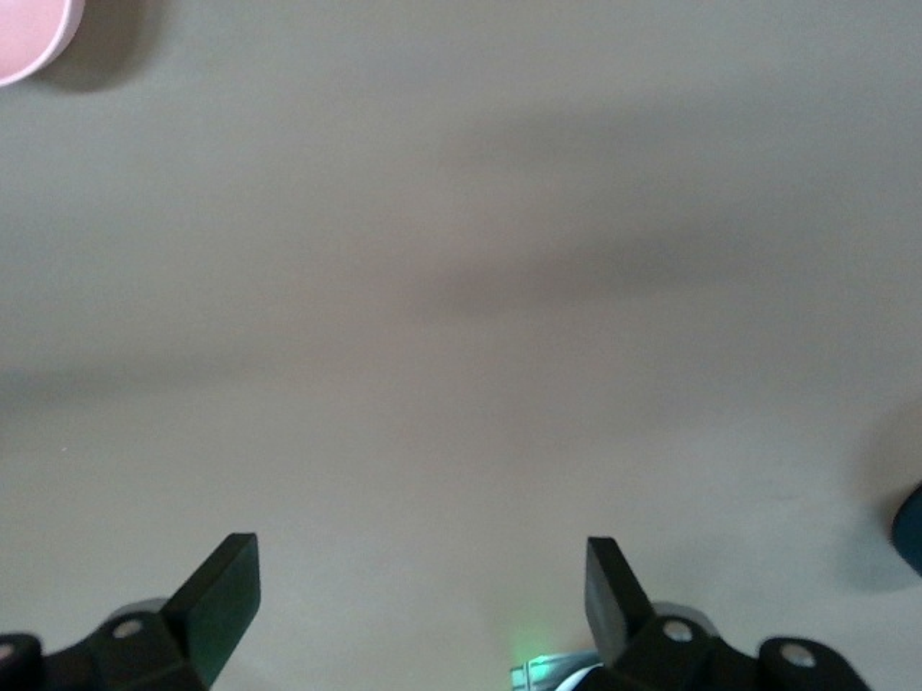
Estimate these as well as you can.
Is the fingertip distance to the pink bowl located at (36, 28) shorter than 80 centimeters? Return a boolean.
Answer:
true
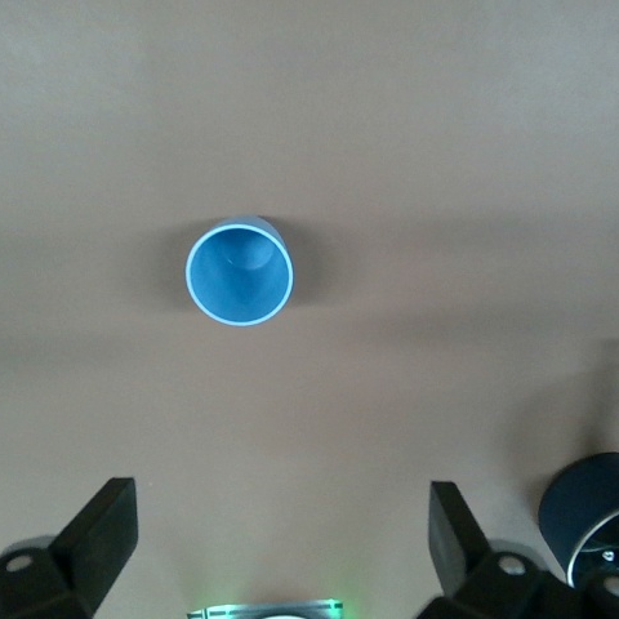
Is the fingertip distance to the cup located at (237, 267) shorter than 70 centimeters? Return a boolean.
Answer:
true
